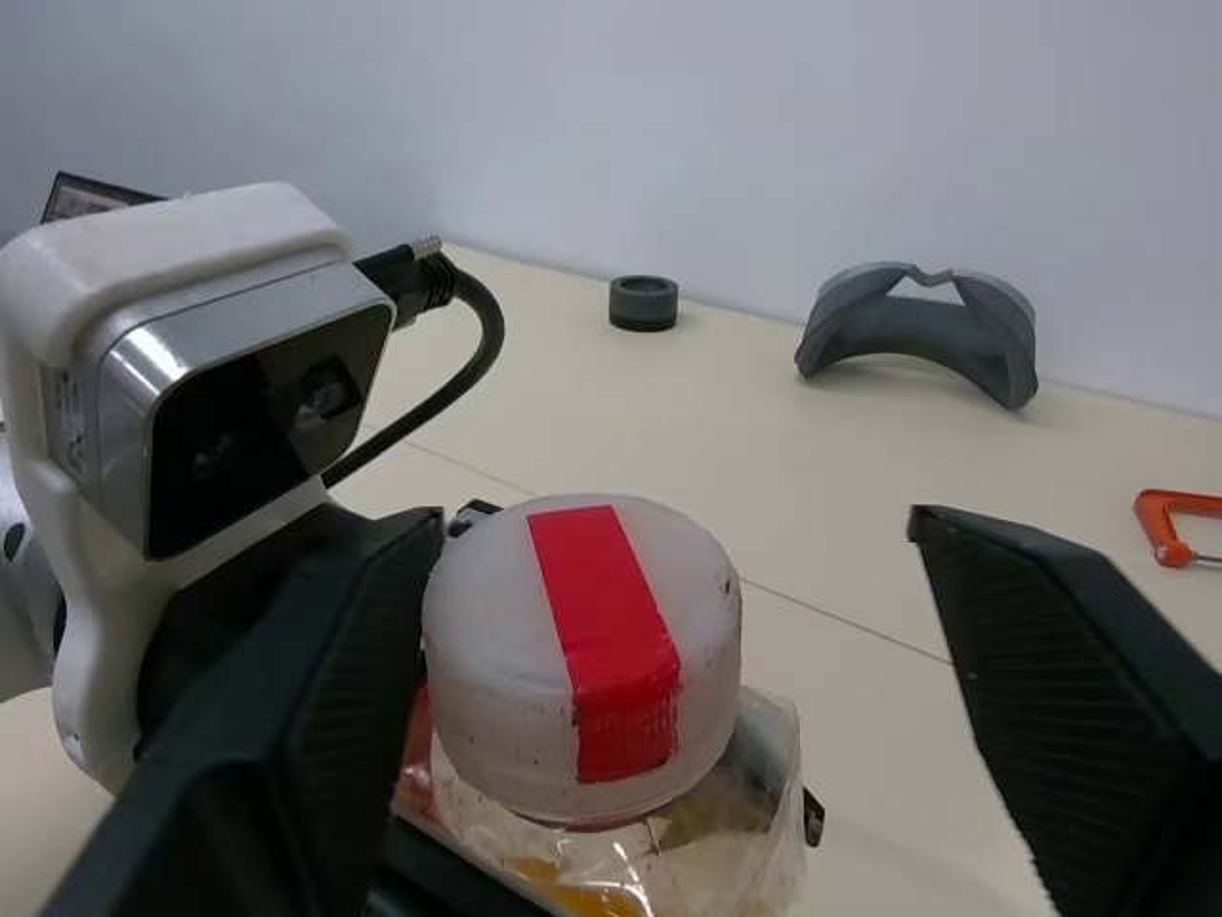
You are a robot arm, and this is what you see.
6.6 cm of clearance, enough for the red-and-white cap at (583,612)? Yes
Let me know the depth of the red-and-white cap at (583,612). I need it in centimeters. 8.7 cm
